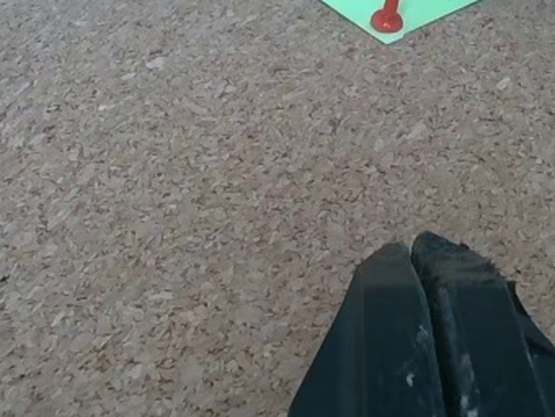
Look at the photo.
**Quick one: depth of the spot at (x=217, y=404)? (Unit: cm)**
Roughly 9.3 cm from the viewpoint.

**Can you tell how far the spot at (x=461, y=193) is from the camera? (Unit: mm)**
Maybe 115 mm.

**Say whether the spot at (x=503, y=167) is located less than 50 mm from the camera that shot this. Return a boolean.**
False

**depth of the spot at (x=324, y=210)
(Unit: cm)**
Roughly 11.5 cm from the viewpoint.

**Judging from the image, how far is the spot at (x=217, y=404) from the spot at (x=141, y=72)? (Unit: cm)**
~8.1 cm

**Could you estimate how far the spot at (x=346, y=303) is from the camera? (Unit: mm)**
It's 84 mm away.

